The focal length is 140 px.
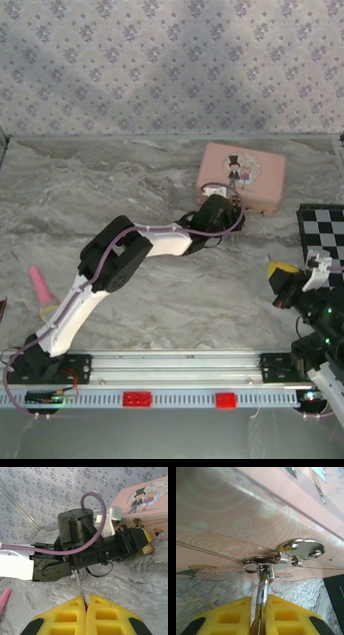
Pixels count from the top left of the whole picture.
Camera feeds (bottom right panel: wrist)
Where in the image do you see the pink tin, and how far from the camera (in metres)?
(227, 519), 0.043 metres

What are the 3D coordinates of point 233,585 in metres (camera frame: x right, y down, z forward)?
(-0.022, 0.029, 0.113)

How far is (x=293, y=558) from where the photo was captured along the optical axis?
71mm

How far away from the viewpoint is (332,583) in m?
0.219

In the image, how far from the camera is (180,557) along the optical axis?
0.063 meters

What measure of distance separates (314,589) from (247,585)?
0.122 m

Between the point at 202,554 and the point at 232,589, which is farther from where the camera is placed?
the point at 232,589

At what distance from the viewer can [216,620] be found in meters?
0.060

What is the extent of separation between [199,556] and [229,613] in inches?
1.28

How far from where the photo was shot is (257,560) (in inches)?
2.86

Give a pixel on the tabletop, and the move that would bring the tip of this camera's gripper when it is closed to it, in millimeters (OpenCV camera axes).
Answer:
[182,600], offset (-46, -4, -9)

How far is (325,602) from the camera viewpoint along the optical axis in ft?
0.688

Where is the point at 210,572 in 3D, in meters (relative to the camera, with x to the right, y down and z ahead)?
(-0.031, 0.014, 0.086)

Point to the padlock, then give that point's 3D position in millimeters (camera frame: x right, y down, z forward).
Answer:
[262,586], at (1, 20, 76)

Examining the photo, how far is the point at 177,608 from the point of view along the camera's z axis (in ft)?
0.265

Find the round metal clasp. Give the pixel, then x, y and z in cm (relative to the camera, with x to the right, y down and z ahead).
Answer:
(299, 549), at (1.8, -0.1, 6.3)

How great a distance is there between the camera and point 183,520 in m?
0.041

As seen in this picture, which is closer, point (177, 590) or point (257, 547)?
point (257, 547)

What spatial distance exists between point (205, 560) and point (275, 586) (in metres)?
0.096

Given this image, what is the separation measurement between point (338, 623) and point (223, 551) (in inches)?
9.18

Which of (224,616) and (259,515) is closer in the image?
(259,515)
